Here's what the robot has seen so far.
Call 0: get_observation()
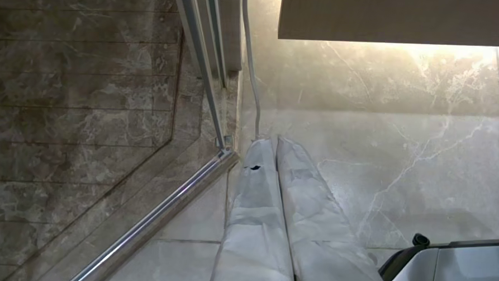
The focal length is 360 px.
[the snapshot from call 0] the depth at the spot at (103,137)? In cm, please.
73.8 centimetres
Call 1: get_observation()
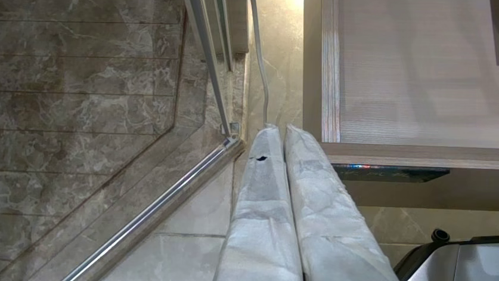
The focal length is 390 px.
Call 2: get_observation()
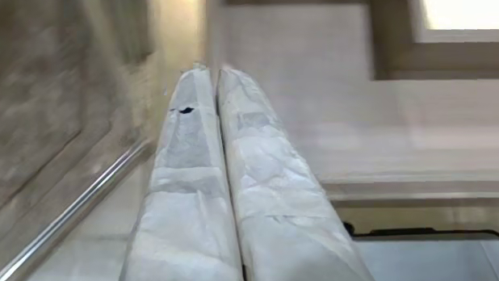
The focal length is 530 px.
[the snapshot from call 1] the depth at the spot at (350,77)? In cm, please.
50.2 centimetres
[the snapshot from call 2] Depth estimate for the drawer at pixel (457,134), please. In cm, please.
81.5 centimetres
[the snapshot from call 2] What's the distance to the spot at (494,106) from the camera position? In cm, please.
83.2 centimetres
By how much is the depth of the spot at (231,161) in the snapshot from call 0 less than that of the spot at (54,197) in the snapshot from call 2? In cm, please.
19.7 centimetres
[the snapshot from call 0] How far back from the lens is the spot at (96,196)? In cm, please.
69.4 centimetres
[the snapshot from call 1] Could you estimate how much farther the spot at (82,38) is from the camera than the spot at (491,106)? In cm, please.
31.3 centimetres
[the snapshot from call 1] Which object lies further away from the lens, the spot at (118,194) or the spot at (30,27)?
the spot at (30,27)
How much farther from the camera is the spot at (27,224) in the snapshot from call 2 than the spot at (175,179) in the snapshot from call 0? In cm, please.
20.7 centimetres
